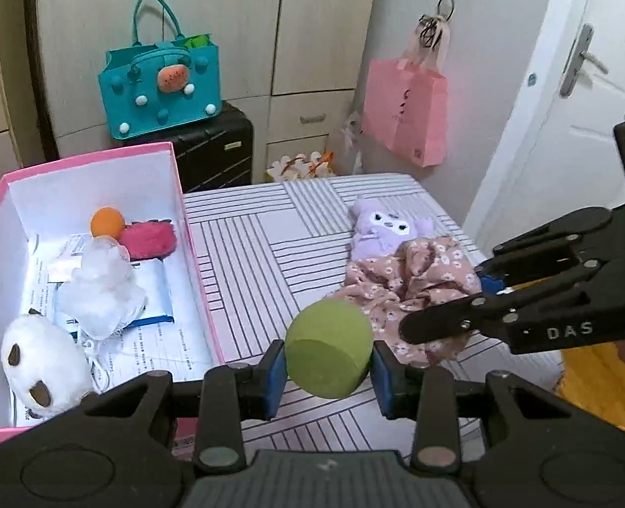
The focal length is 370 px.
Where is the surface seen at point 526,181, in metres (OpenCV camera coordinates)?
(0.624, -0.218, 0.944)

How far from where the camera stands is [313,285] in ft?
1.291

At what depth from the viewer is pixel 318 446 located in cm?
26.8

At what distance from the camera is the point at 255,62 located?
1032mm

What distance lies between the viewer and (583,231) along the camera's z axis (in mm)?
182

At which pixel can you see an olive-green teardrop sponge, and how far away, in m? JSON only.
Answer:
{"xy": [329, 356], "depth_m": 0.137}

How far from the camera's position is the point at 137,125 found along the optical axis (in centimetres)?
80.2

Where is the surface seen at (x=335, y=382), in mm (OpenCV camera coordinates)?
(9, 51, 139)

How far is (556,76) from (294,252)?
2.663 feet

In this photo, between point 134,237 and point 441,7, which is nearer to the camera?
point 134,237

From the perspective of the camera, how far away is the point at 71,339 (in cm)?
25.2

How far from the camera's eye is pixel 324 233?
1.493 ft

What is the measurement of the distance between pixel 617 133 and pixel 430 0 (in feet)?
3.214

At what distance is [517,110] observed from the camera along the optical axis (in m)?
0.746

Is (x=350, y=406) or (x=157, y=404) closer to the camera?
(x=157, y=404)

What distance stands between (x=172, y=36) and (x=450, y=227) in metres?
0.872

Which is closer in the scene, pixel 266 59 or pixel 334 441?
pixel 334 441

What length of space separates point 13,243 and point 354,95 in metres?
1.250
